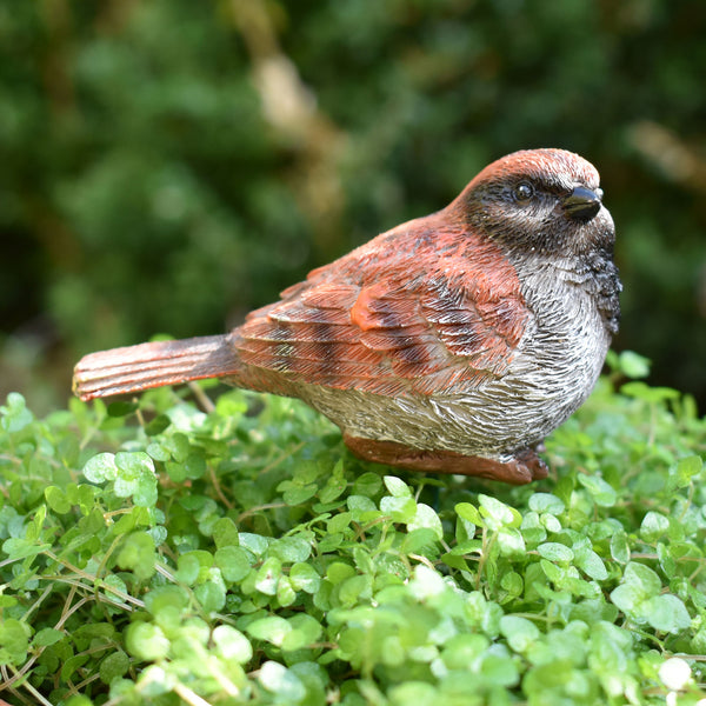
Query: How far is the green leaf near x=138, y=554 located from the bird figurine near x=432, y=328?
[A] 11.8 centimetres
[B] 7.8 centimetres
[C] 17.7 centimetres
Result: [B] 7.8 centimetres
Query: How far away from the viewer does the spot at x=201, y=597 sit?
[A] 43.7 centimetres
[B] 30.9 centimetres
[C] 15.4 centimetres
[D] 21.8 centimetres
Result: [D] 21.8 centimetres
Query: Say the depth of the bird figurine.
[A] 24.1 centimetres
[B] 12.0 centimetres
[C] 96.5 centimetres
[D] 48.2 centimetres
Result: [A] 24.1 centimetres
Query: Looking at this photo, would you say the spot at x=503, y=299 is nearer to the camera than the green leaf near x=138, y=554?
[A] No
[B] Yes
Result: [A] No
